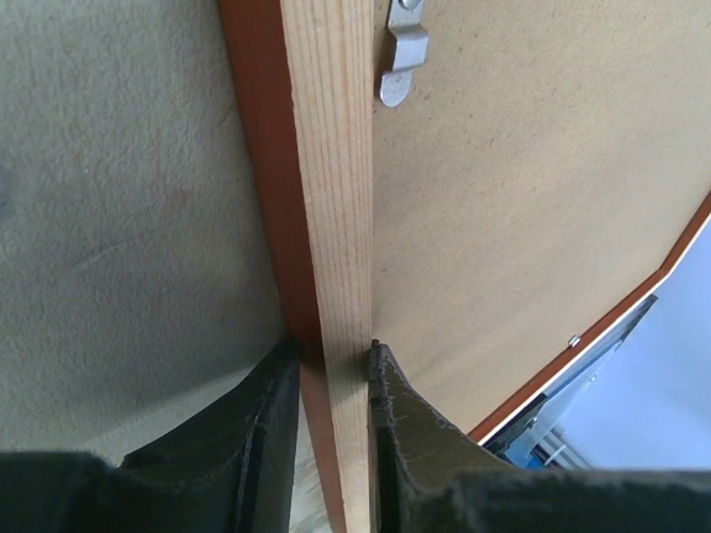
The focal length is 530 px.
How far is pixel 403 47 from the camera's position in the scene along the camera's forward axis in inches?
3.56

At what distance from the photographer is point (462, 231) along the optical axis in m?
0.154

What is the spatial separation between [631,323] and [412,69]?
0.626m

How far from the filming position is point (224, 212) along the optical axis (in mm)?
101

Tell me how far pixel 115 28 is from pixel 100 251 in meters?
0.037

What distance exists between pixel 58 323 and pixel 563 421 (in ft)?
2.641

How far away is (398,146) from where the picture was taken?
0.110m

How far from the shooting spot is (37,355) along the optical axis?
0.095 meters

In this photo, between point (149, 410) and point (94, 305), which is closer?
point (94, 305)

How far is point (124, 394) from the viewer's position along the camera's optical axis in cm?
11.7

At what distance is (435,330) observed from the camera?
0.621ft

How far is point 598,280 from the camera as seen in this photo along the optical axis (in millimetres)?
316

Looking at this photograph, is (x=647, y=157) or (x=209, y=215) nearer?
(x=209, y=215)

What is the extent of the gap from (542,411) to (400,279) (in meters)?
0.515

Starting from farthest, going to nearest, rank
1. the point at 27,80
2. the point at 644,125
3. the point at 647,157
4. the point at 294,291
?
1. the point at 647,157
2. the point at 644,125
3. the point at 294,291
4. the point at 27,80

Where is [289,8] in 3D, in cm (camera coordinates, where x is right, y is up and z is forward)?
(-0.9, 3.4, 7.0)

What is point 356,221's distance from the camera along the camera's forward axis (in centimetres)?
10.8

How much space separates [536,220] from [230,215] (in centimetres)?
12.3

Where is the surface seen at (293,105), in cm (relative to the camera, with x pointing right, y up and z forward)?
(-0.9, 2.4, 8.0)

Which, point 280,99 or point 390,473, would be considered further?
point 280,99

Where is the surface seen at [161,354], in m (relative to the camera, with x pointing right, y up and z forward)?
(-0.042, -0.019, 0.116)

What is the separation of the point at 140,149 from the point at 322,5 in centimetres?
3.5

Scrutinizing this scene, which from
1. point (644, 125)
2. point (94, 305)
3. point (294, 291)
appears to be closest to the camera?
point (94, 305)
